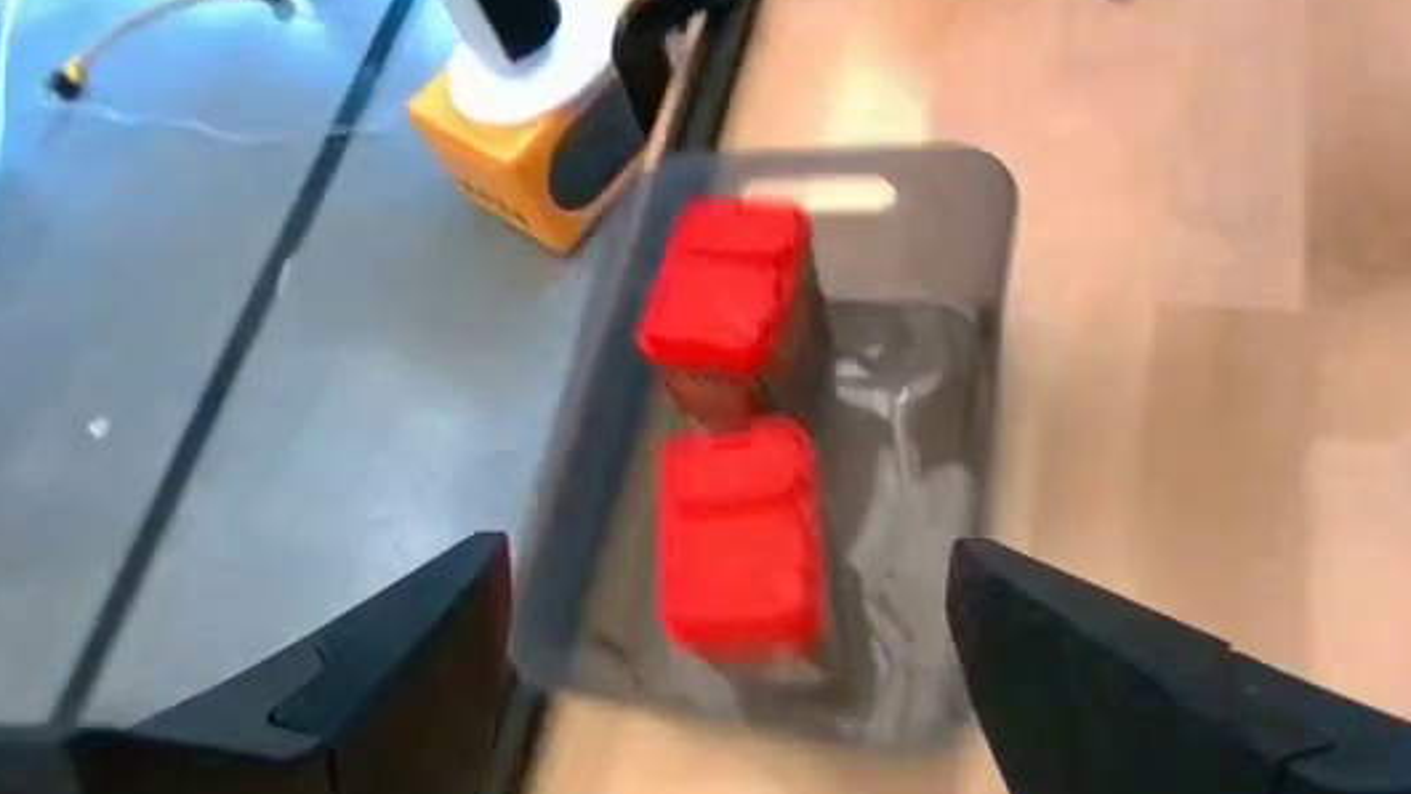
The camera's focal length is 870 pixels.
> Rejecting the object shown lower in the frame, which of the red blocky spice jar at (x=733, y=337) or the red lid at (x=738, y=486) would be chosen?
the red blocky spice jar
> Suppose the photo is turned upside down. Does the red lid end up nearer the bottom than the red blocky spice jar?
no
